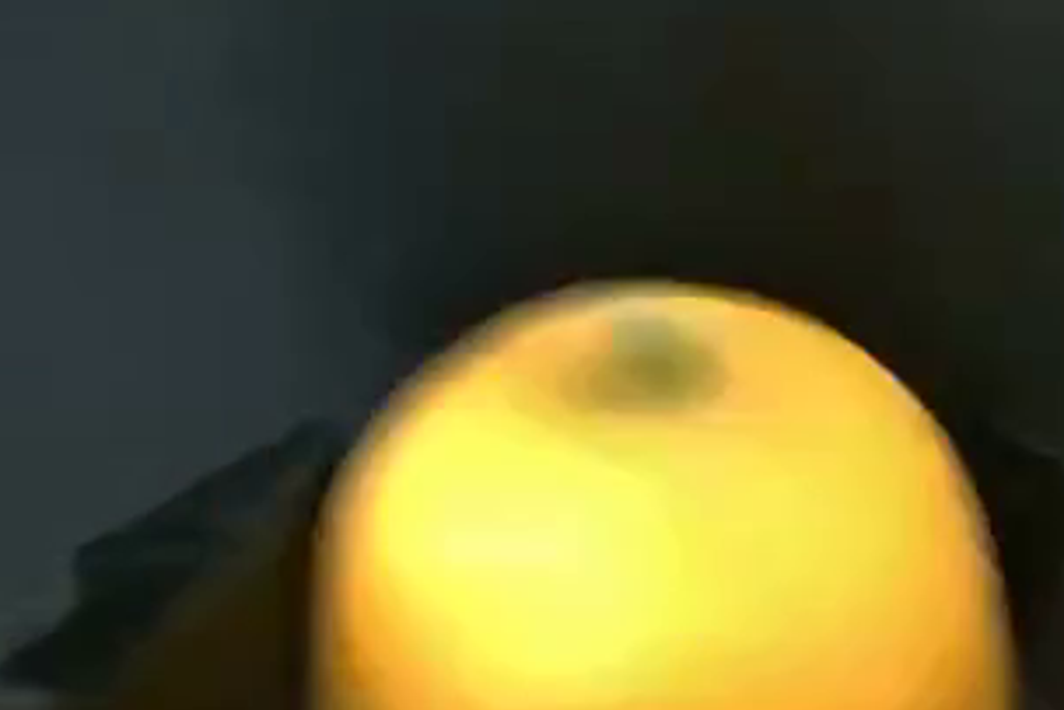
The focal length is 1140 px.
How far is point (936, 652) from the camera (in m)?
0.079
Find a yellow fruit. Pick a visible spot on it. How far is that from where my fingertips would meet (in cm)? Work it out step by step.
Where the fingertips would meet: at (671, 464), depth ≈ 11.0 cm
Yellow fruit: at (663, 624), depth ≈ 7.4 cm
Forward = object depth − fingertip depth = 7.4 − 11.0 = -3.6 cm
Right of the fingertips ≈ -0.4 cm
Down from the fingertips ≈ 0.4 cm
Distance = √(forward² + right² + down²) = √((-3.6)² + (-0.4)² + 0.4²) = 3.6 cm
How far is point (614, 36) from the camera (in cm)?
10.8
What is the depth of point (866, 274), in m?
0.115
